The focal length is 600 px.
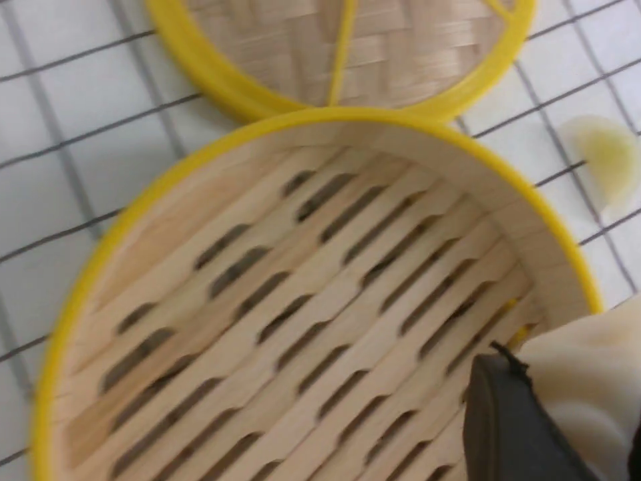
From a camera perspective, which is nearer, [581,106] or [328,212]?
[328,212]

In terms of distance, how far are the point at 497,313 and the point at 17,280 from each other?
0.692 ft

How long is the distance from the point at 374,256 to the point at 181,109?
117mm

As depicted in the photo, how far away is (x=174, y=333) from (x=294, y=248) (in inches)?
2.44

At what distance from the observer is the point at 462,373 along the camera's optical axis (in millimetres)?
265

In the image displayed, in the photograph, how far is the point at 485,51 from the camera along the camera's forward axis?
0.323 metres

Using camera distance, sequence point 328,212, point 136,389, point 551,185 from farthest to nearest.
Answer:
point 551,185
point 328,212
point 136,389

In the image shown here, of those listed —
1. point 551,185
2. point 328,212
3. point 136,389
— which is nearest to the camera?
point 136,389

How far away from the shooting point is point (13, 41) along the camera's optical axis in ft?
0.921

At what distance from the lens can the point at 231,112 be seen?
0.288 metres

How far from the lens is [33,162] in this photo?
0.886 feet

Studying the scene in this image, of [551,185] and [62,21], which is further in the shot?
[551,185]

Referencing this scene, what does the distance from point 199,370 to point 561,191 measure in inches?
8.62

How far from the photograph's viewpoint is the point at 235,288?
10.06 inches

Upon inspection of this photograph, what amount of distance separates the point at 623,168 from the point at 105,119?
0.282 m

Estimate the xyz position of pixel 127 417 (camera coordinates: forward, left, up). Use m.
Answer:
(0.238, 0.076, -0.070)

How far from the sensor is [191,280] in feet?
0.827

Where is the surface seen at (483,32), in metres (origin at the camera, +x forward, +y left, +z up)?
(0.324, -0.087, 0.111)

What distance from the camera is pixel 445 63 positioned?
1.029 ft

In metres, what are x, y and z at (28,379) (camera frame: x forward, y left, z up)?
(0.248, 0.119, -0.057)

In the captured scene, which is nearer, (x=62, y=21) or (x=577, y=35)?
(x=62, y=21)

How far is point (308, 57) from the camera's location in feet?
0.941

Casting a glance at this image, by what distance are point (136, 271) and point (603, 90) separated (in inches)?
11.16
